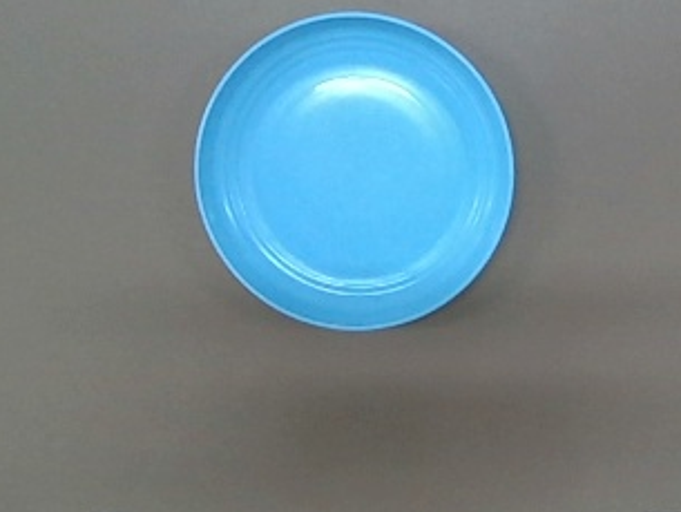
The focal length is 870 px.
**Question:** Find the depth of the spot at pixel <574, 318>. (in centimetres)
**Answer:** Around 56.2 centimetres

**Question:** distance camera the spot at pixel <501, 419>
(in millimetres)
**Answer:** Around 580 millimetres

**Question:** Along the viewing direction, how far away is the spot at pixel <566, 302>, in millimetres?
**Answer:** Around 560 millimetres

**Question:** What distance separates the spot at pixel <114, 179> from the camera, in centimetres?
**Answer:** Around 58.0 centimetres

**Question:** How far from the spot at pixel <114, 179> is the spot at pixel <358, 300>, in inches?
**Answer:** Around 6.9 inches

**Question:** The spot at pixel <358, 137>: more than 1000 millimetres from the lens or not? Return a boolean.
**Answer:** False

